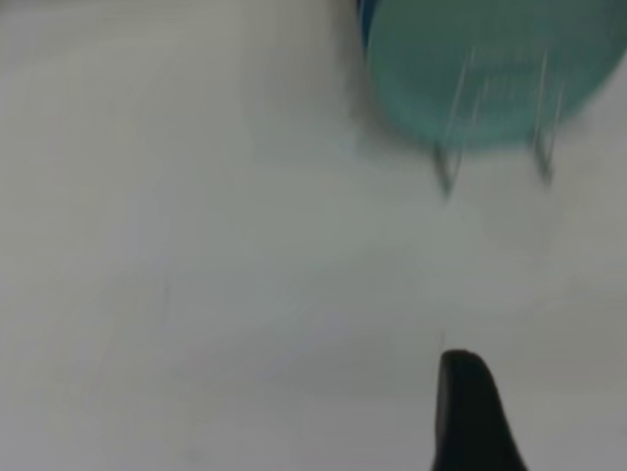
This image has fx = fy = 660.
Is the spot at pixel [450, 147] nearer to the camera than the spot at pixel [348, 412], or the other way round?
The spot at pixel [348, 412]
How far from the camera would you say the spot at pixel [415, 296] is in cm?
48.2cm
Tell me how far it is between the spot at pixel [227, 131] and the spot at pixel [132, 330]. Use cm.
19.5cm
Ranking the spot at pixel [227, 131] and the spot at pixel [132, 330] by distance from the camera, which comes out farther?
The spot at pixel [227, 131]
